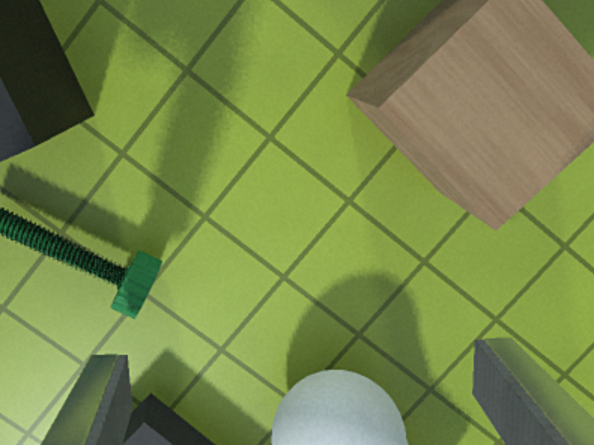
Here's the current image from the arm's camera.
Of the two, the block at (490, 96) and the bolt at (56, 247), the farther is the bolt.
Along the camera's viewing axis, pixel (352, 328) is 163 millimetres out.
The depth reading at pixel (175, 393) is 163 millimetres.
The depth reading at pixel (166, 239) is 152 millimetres.
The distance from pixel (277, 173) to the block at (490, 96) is 51 millimetres.
